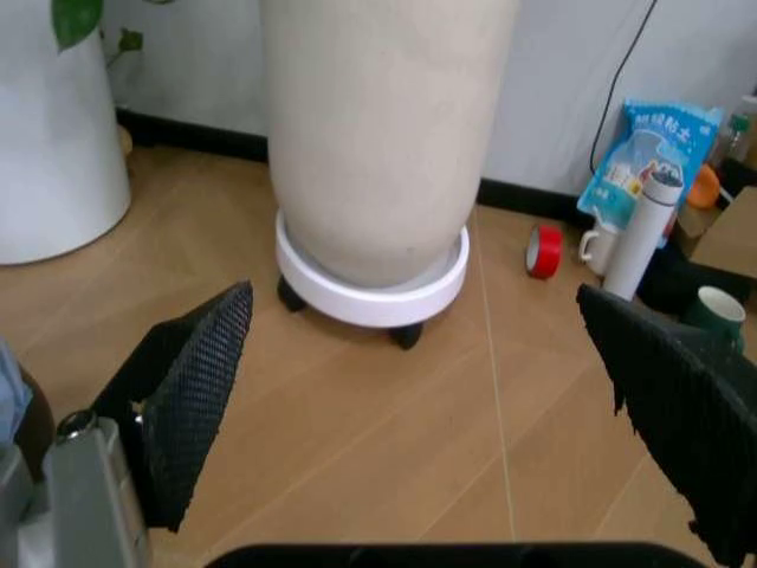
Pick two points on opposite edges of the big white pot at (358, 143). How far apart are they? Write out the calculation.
Actual size ≈ 34.8 cm
Edges: (269, 143), (487, 143)
Size in the image = 487 - 269 = 218 px
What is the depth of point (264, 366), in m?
0.666
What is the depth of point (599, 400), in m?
0.694
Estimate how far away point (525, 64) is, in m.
0.941
